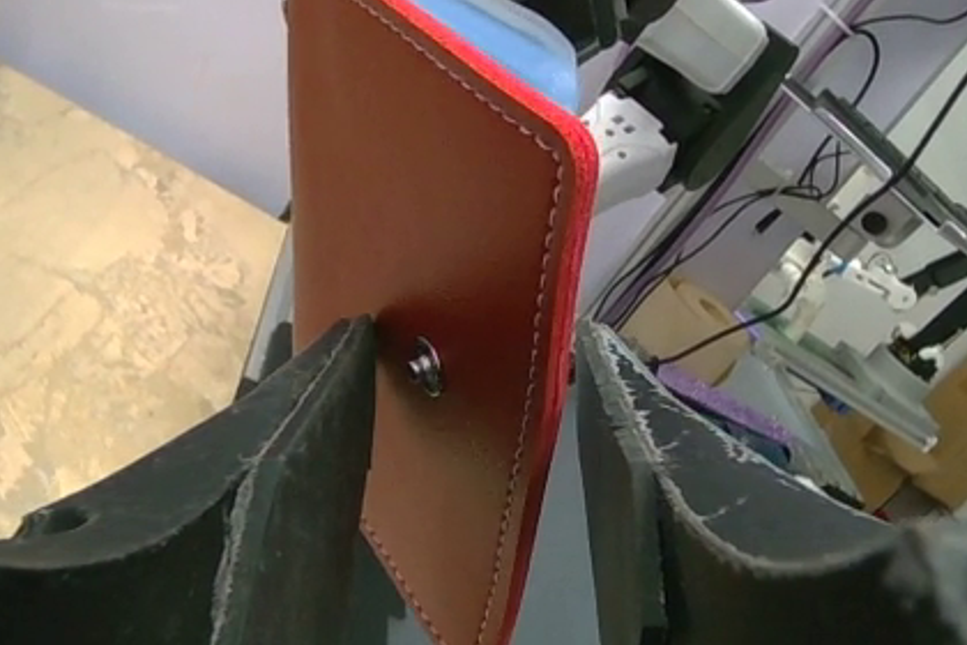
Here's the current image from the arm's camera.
Would you say the card holder at <443, 178> is less than 1 inch from the gripper's fingertips? (yes/no) No.
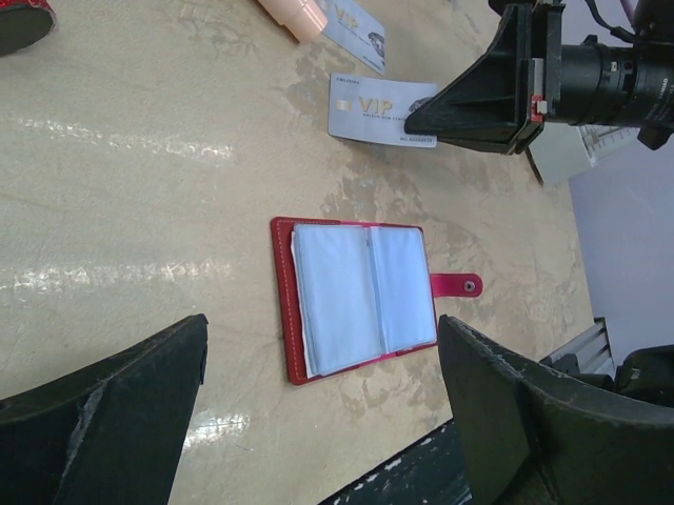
Would you say the thin card at <371, 109> is less than 14 inches from the gripper's fingertips? (yes/no) Yes.
